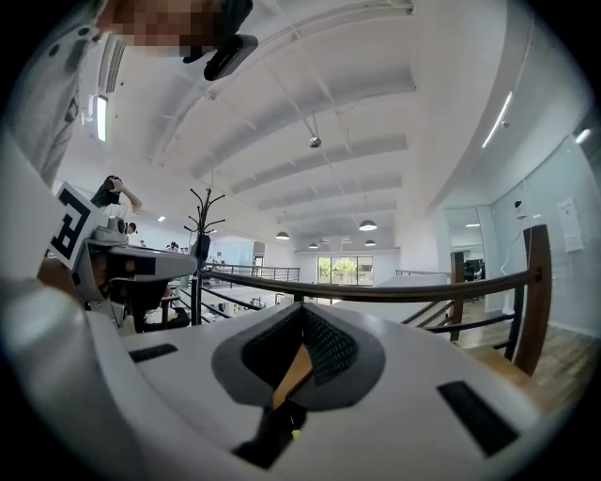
1. Find the depth of pixel 208,245.
1.08m
2. For pixel 345,166 and pixel 296,188, whose distance to the camera is larger?
pixel 296,188
3. closer one? pixel 264,167 / pixel 356,210
pixel 264,167
